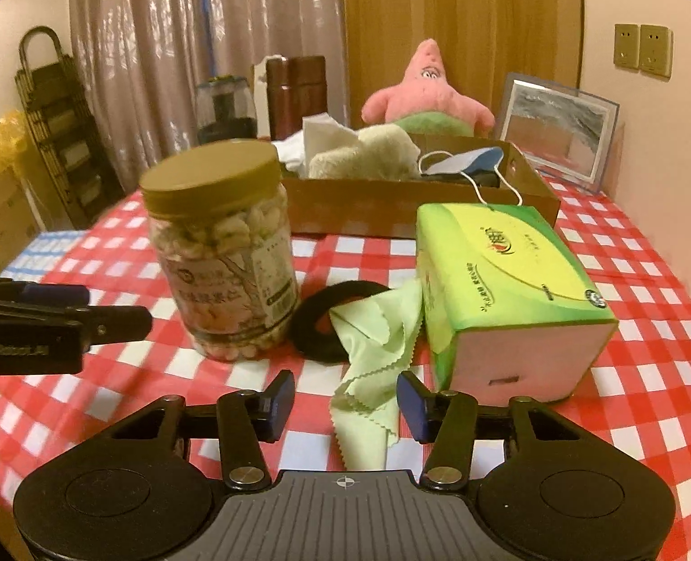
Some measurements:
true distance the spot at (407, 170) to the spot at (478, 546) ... 0.39 m
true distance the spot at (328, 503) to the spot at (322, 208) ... 0.31 m
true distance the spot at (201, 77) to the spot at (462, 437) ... 1.79 m
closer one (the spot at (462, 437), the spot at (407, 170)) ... the spot at (462, 437)
